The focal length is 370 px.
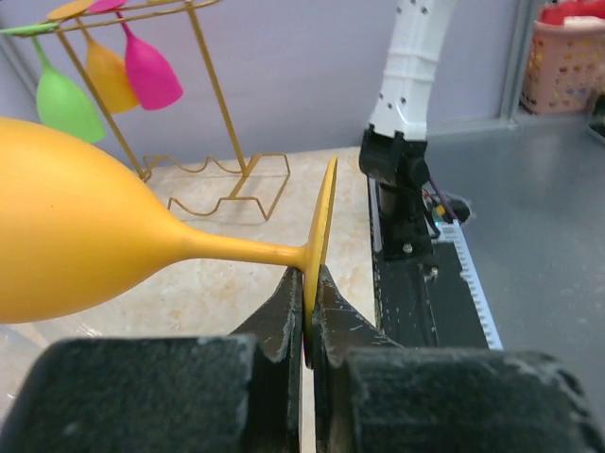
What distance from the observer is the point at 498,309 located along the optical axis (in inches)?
17.06

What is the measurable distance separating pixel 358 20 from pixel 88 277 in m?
0.72

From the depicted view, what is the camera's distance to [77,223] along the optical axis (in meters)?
0.12

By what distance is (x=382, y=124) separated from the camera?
47.9 cm

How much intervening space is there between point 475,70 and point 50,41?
0.88 meters

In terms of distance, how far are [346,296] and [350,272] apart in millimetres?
44

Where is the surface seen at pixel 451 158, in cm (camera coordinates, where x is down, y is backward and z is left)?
(-13.1, -69.5, -27.2)

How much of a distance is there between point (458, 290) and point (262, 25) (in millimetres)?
605

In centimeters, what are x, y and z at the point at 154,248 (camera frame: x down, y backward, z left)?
(0.7, -12.7, 5.3)

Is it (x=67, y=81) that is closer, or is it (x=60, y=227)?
(x=60, y=227)

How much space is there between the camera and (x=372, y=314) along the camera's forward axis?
46.2 cm

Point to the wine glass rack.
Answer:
(219, 92)

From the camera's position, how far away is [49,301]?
0.397 ft

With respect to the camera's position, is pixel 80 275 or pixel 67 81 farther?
pixel 67 81

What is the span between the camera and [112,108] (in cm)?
66.3

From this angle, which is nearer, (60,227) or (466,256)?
(60,227)

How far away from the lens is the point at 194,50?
75.7cm

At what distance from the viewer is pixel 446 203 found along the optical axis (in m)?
0.58
